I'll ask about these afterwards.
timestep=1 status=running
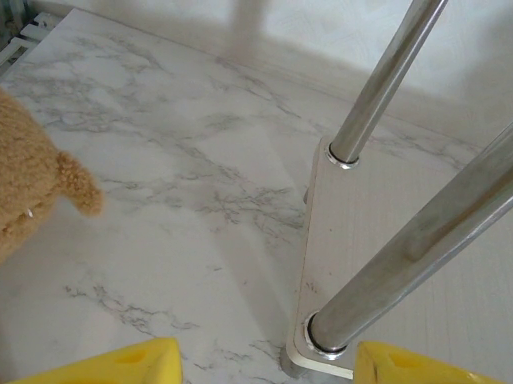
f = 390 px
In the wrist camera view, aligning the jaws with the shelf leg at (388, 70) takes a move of 8 cm to the right and 4 cm up.
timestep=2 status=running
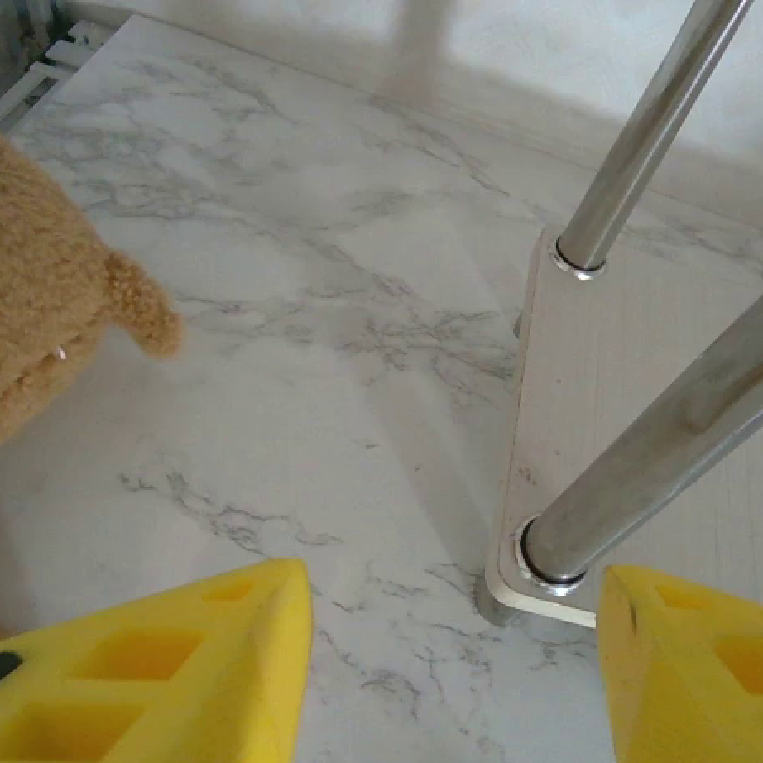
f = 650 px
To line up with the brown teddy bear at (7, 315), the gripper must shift left.
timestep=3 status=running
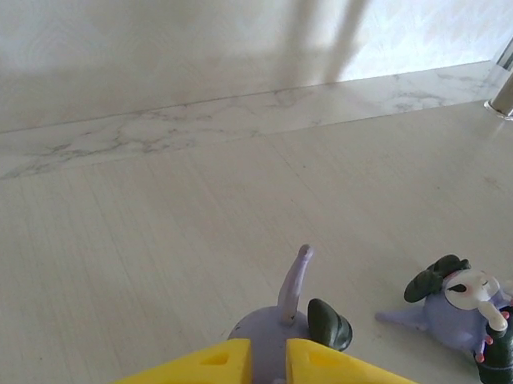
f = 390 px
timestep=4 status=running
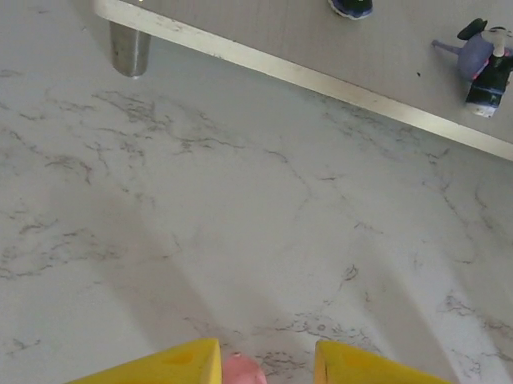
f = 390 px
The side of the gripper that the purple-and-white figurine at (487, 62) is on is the right.
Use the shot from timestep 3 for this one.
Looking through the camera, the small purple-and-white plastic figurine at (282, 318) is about 11 cm away.
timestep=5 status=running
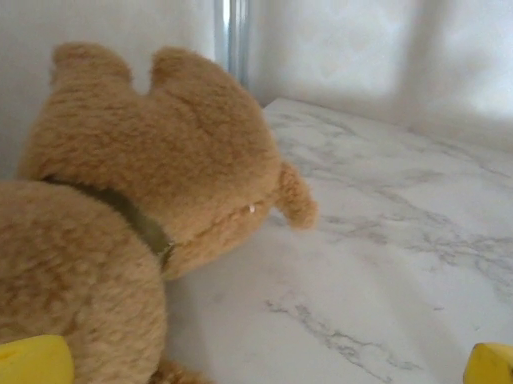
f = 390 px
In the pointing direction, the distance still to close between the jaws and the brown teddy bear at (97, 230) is 7 cm.
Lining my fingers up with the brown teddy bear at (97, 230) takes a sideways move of 7 cm to the left.
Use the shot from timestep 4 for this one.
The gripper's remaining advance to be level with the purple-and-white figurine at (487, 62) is 20 cm.
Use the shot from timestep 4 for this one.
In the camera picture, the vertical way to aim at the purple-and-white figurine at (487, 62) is up.
